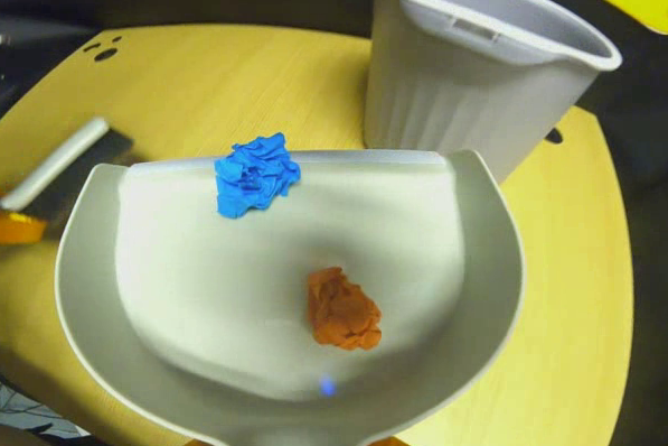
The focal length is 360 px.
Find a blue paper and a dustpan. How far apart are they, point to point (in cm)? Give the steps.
Blue paper: at (260, 173), depth ≈ 17.6 cm
Dustpan: at (180, 281), depth ≈ 17.4 cm
Offset in the image plane ≈ 7.4 cm
Depth offset = 17.6 - 17.4 = 0.2 cm
Distance = √(offset in the image plane² + depth offset²) = √(7.4² + 0.2²) = 7.4 cm
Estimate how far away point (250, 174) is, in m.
0.177
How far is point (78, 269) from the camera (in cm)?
14.9
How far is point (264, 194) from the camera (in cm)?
17.9
